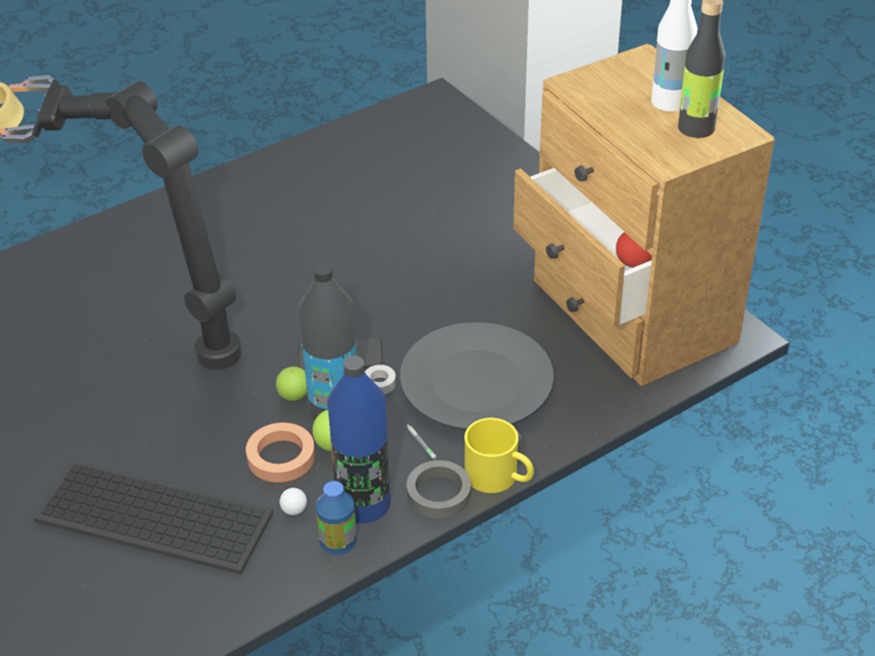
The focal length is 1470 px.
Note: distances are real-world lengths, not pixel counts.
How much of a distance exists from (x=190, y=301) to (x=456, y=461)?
0.54m

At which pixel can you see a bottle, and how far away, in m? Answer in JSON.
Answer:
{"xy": [325, 336], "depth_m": 2.356}

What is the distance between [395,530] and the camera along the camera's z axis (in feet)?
7.62

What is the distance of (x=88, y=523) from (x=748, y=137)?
1.22m

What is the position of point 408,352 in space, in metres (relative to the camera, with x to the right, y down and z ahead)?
(-0.052, 0.043, 2.598)

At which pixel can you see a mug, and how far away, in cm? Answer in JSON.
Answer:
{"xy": [493, 455], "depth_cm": 232.3}

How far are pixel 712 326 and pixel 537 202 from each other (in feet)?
1.24

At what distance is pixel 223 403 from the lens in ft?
8.33

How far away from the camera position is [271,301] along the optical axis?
2.74 m

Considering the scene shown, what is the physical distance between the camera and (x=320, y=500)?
7.366 feet

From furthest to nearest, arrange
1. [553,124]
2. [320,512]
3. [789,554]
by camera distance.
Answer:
[789,554] → [553,124] → [320,512]

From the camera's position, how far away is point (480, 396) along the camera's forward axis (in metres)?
2.54

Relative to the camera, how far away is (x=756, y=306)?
3.85 m

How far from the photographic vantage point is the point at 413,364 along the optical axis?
2.58 m

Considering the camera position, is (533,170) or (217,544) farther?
(533,170)

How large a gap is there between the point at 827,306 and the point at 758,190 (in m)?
1.54

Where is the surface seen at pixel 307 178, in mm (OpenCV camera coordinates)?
(-268, -309, 3020)

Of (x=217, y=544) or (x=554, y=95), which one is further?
(x=554, y=95)

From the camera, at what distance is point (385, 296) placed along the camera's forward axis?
107.93 inches
